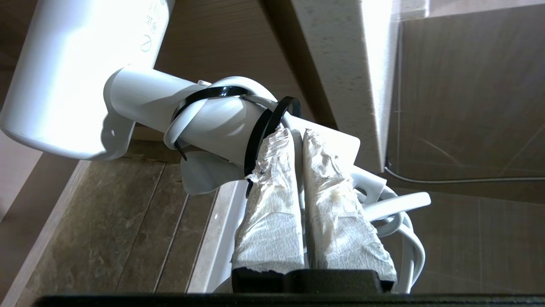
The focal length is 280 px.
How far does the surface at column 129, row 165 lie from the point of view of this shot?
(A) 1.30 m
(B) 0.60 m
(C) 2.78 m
(B)

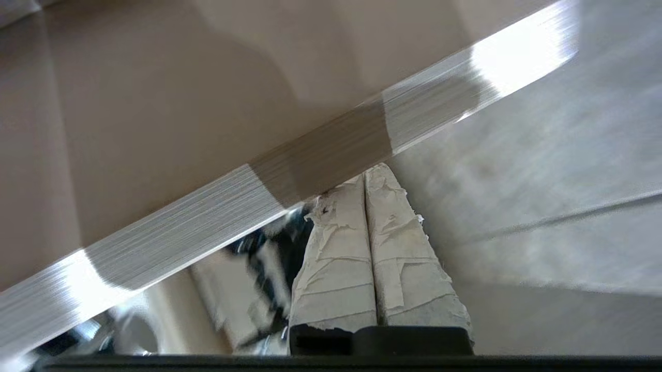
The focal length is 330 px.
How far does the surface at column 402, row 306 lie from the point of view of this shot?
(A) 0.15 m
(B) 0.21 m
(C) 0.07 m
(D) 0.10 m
(C)

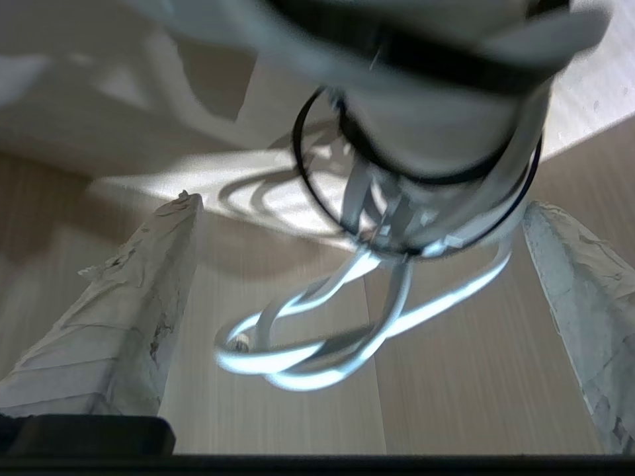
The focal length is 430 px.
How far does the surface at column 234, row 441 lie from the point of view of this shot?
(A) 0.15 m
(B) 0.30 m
(A)

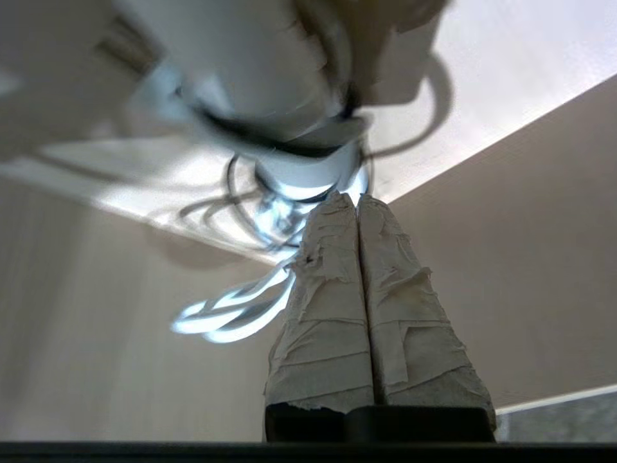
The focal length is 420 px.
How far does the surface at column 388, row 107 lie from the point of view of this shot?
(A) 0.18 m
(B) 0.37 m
(A)

